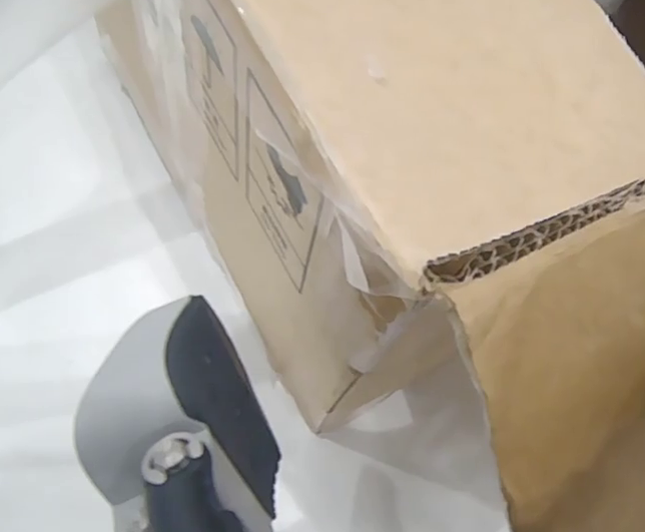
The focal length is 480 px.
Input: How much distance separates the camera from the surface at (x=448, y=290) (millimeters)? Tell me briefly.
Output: The surface at (x=448, y=290) lies at roughly 82 mm from the camera.
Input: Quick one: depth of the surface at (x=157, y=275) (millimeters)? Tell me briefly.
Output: The depth of the surface at (x=157, y=275) is 251 mm.
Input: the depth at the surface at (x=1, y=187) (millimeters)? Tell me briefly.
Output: The depth of the surface at (x=1, y=187) is 260 mm.
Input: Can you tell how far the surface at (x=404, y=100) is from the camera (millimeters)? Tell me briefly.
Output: In camera coordinates, the surface at (x=404, y=100) has a depth of 101 mm.
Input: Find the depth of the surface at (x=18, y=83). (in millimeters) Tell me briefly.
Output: In this image, the depth of the surface at (x=18, y=83) is roughly 287 mm.
